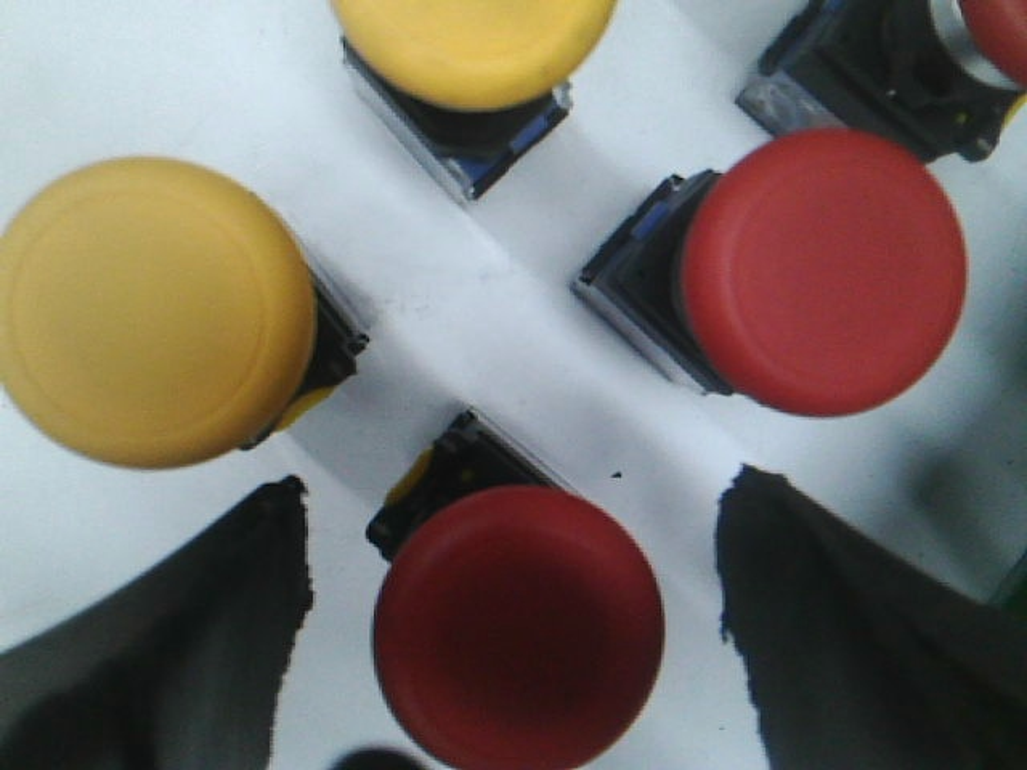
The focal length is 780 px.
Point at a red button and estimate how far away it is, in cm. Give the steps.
Position in the image: (825, 268)
Endpoints: (705, 353), (944, 194)
Size in pixels = sqrt((944 - 705)^2 + (353 - 194)^2) = 287 px
Actual size: about 3.8 cm
Distance from the camera = focal length * actual size / size in pixels = 780 * 3.8 / 287 = 10.3 cm
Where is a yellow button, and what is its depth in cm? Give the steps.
Position in the image: (158, 292)
Endpoints: (157, 159), (157, 466)
Size in pixels = 466 - 159 = 307 px
Actual size: about 3.7 cm
Distance from the camera = focal length * actual size / size in pixels = 780 * 3.7 / 307 = 9.4 cm
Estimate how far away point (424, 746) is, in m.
0.102
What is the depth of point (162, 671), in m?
0.075
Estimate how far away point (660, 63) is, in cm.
17.6
